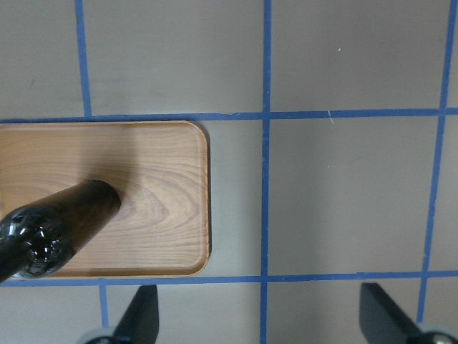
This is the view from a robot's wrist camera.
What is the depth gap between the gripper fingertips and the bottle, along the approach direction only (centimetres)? 14 cm
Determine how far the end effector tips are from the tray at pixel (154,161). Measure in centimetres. 33 cm
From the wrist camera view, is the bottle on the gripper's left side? yes
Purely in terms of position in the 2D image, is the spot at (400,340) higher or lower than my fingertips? lower
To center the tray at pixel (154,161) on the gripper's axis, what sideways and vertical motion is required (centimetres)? left: 12 cm, then up: 4 cm
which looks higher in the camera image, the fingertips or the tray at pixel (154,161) the tray at pixel (154,161)
